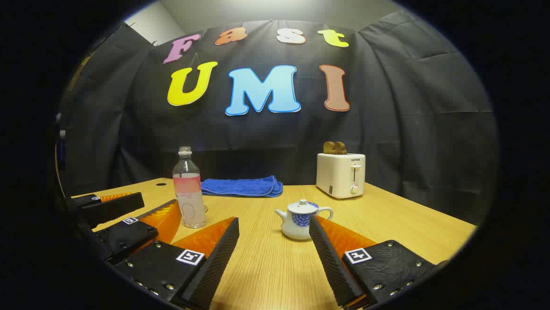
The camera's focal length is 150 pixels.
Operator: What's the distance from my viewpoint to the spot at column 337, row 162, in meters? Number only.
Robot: 0.448
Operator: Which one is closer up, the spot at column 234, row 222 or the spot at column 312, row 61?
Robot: spot at column 234, row 222
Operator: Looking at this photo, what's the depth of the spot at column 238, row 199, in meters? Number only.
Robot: 0.486
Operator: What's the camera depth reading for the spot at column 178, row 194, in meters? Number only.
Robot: 0.244
